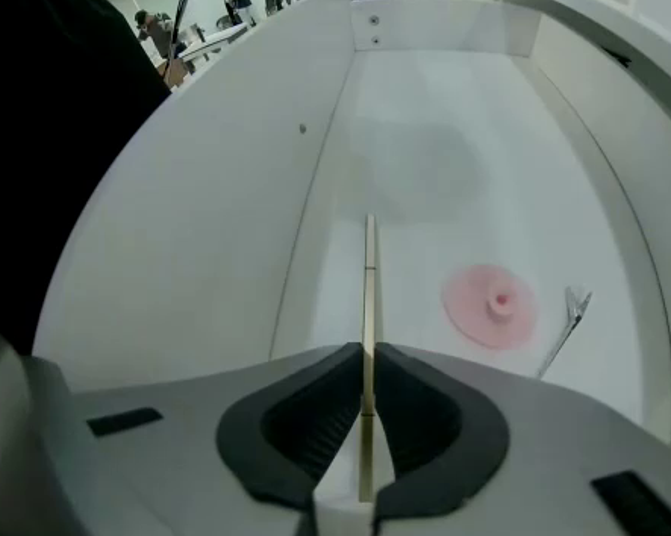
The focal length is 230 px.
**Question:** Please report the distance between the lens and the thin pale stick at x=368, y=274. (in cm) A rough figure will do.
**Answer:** 14

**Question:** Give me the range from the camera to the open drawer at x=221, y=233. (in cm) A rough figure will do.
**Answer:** 10

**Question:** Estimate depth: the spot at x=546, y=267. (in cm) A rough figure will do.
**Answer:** 11

